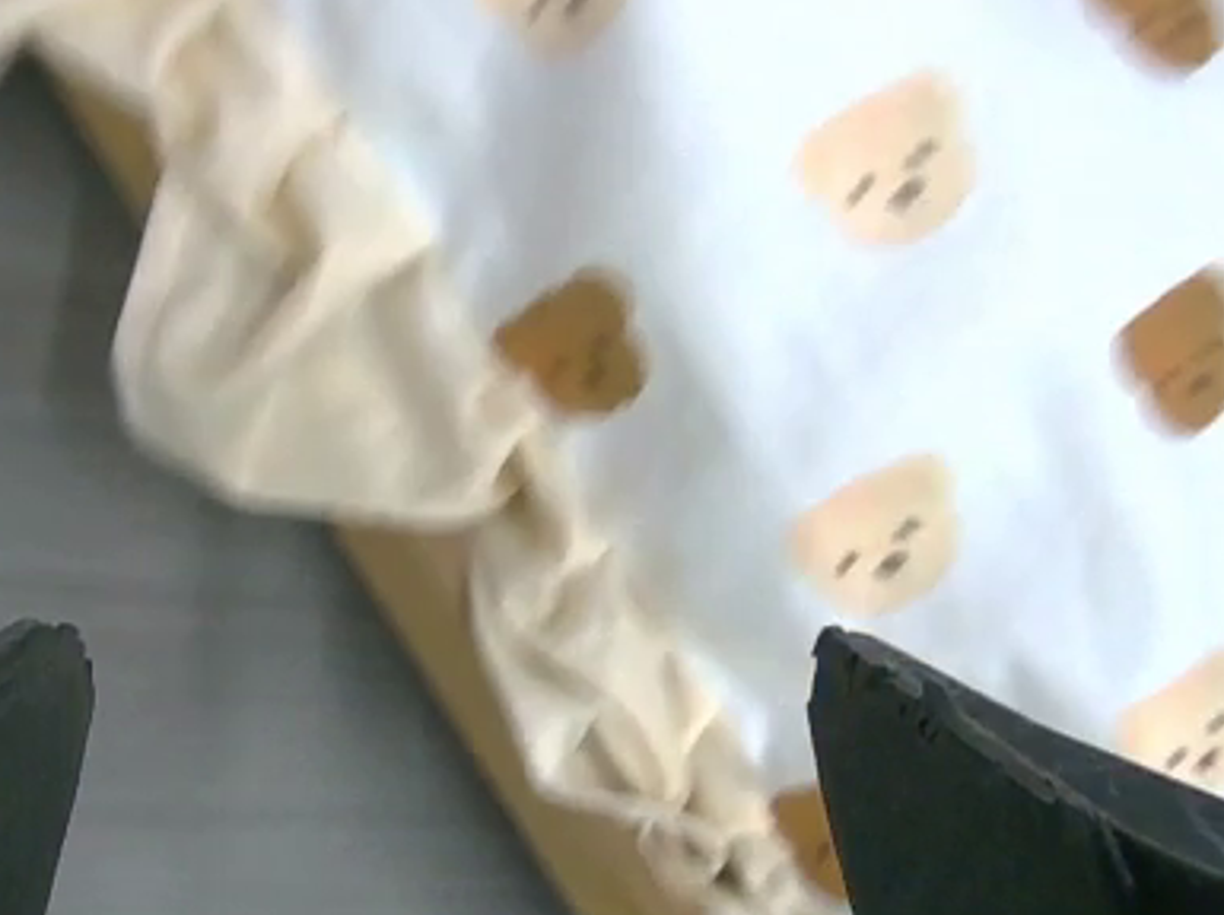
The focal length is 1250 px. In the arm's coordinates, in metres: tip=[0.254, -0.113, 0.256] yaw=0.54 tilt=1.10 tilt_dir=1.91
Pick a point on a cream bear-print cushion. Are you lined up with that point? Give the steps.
Cream bear-print cushion: at (831, 189)
Where the gripper would land if lowered straight down: (154, 703)
Error right in the picture ≈ 0.105 m
Error up in the picture ≈ 0.101 m
Picture right, in the arm's axes = (cos(yaw), sin(yaw)) = (cos(0.54), sin(0.54)) = (0.858, 0.514)
Picture up, in the arm's axes = (-sin(yaw), cos(yaw)) = (-0.514, 0.858)
Move = error right · picture right + error up · picture up = 0.105 · (0.858, 0.514) + 0.101 · (-0.514, 0.858) = (0.038, 0.141) m
New position = tip + move = (0.254, -0.113) + (0.038, 0.141) = (0.292, 0.028) m
Length of the move = √(0.038² + 0.141²) = 0.146 m
Lined up (within 0.02 m)? 0.146 ≥ 0.02, so no
